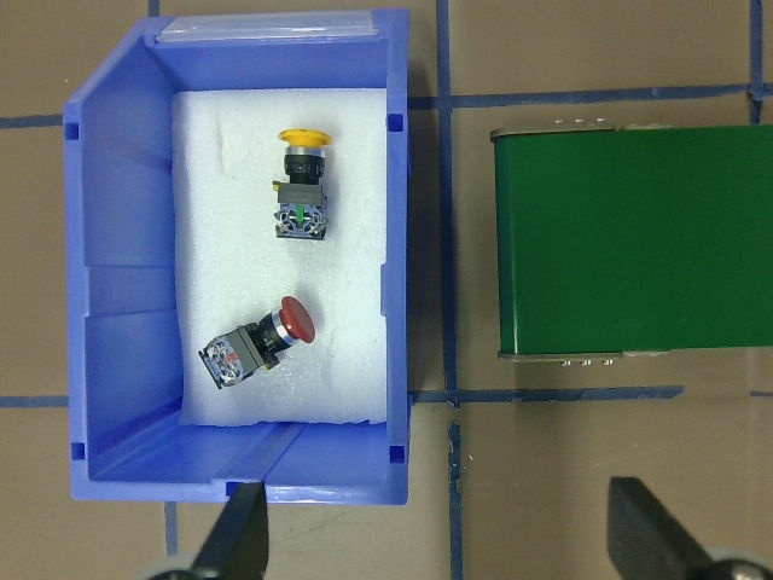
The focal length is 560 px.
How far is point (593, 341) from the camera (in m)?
0.380
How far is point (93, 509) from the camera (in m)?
0.476
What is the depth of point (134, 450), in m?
0.378
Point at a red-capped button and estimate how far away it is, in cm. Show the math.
Location: (296, 320)
Endpoints: (283, 299), (310, 342)
Size in the image = √((310 − 283)² + (342 − 299)²) = 51 px
Real size ≈ 3.7 cm
Depth = focal length × real size / size in the image = 560 × 3.7 / 51 = 40.6 cm
